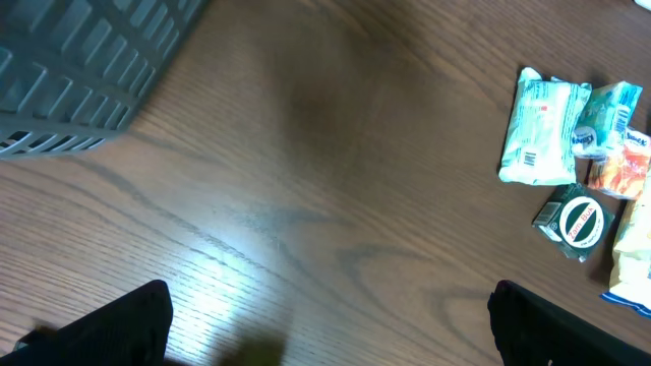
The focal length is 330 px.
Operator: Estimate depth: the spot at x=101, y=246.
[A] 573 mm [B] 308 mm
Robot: B
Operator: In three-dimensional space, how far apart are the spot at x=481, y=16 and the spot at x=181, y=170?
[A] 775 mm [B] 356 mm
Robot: B
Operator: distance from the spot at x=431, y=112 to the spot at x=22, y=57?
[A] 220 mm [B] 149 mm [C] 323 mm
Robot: C
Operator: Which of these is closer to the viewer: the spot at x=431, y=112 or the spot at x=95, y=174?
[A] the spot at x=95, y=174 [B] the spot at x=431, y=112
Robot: A
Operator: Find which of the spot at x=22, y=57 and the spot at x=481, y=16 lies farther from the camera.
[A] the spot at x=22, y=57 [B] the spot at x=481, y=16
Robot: B
